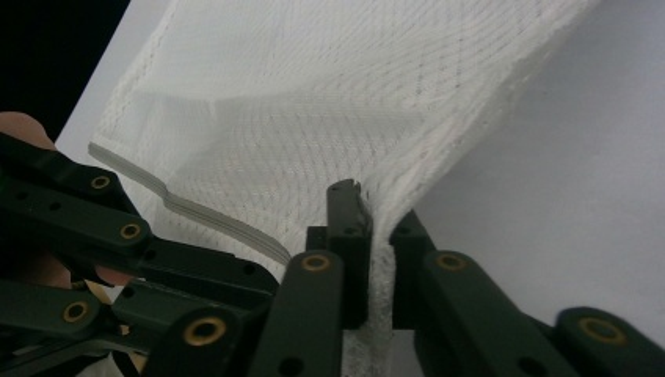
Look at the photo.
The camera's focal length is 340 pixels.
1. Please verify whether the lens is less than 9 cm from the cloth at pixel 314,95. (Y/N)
N
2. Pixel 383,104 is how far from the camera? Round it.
Looks like 14 cm.
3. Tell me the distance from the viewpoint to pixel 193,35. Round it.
About 29 cm.
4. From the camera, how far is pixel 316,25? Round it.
Its depth is about 20 cm.
